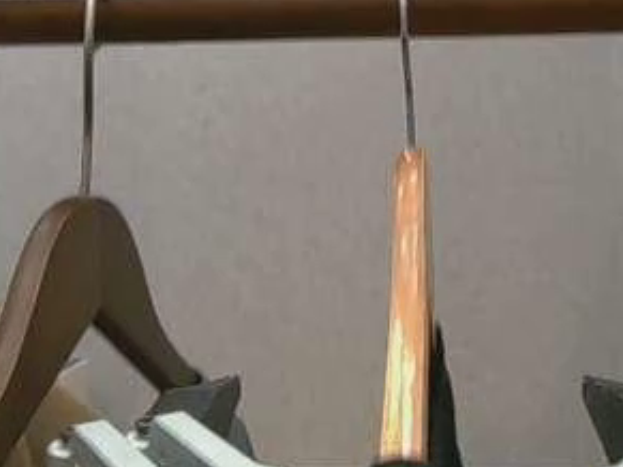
Is the spot at pixel x=238, y=251 nearer the camera than the bar seen at x=557, y=3 is? Reply YES or NO.
Answer: NO.
how far away is the bar seen at x=557, y=3 from the spot at pixel x=418, y=13
Answer: ~0.06 m.
What's the distance from my viewpoint to the spot at pixel x=572, y=215?
Answer: ~1.86 m.
